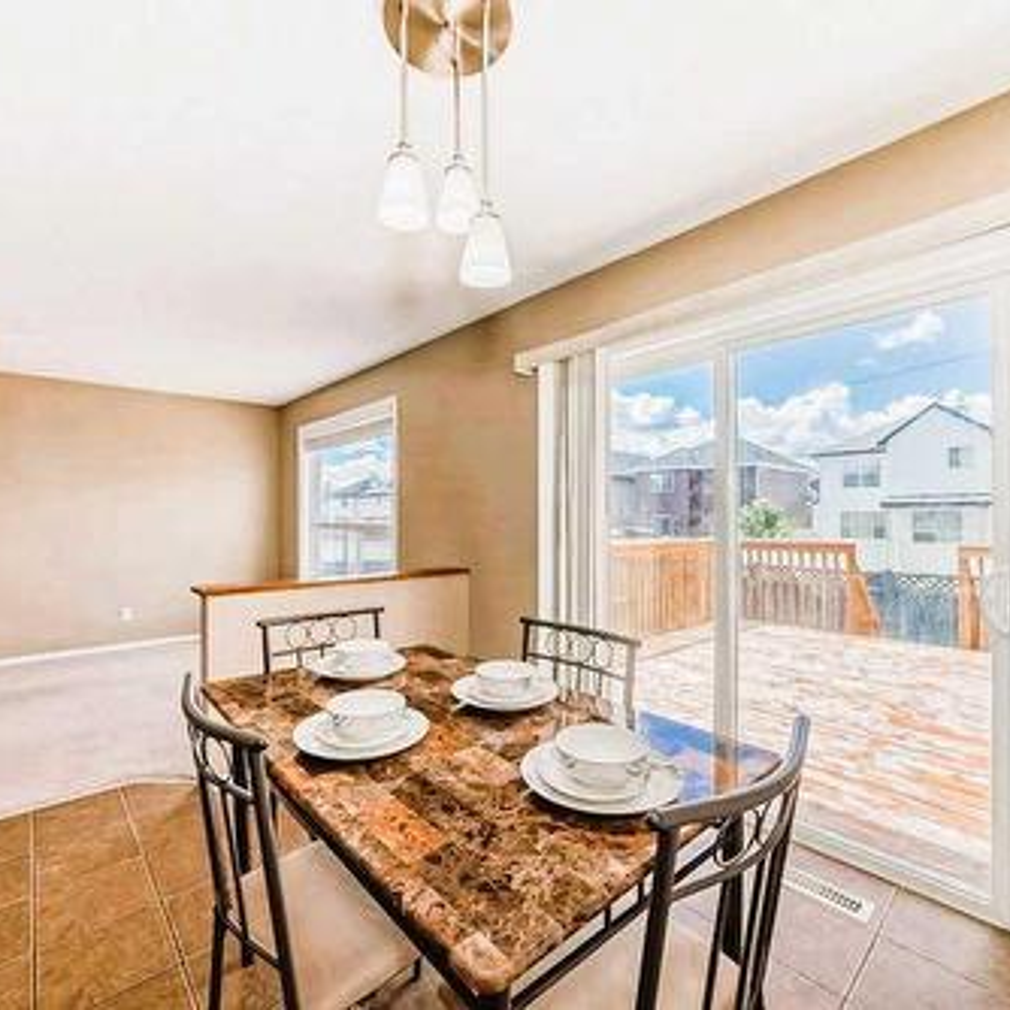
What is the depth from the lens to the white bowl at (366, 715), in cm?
125.9
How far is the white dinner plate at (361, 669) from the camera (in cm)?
174.0
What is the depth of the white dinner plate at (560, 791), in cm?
104.5
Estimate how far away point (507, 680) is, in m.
1.532
